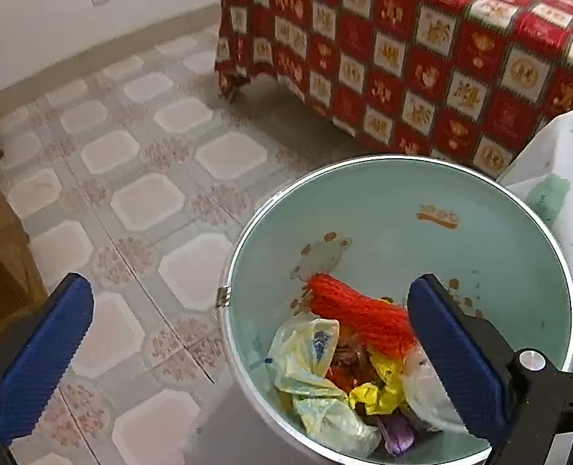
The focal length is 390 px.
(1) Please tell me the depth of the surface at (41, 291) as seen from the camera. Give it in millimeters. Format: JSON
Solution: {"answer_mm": 778}
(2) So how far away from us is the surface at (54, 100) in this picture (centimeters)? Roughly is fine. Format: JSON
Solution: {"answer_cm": 144}
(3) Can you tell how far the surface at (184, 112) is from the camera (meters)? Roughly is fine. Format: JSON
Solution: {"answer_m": 1.34}
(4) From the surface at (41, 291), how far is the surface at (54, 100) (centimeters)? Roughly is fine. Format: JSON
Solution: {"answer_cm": 108}
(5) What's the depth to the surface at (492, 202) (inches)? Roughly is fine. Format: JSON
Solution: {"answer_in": 10}
